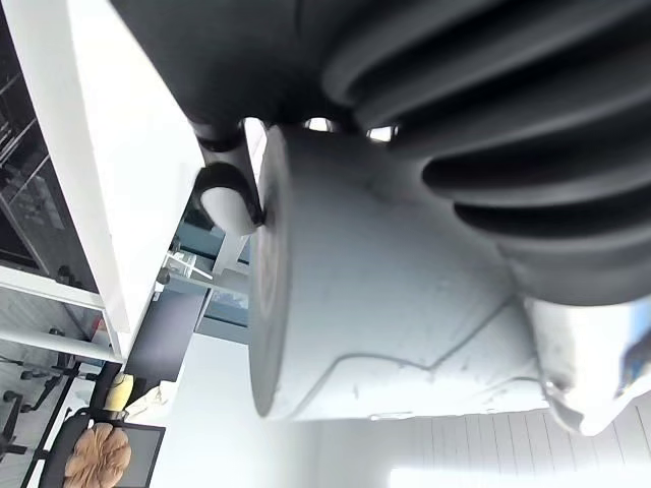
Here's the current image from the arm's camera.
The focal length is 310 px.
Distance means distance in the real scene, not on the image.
As the crow flies, the point at x=335, y=127 to the point at x=411, y=18 is 37 mm.
Of the pair the point at x=575, y=226 and the point at x=260, y=407, the one farther out is the point at x=260, y=407.
The estimated depth of the point at x=411, y=18 from the camera is 49 mm.
The camera's distance to the point at x=245, y=225 comes out to 102 mm.
Taking depth into account, the point at x=575, y=226 and the point at x=633, y=99 are 22 mm apart.
The distance from the camera to the point at x=317, y=295 is 76 mm.
The distance from the camera to the point at x=335, y=127 is 84 mm.
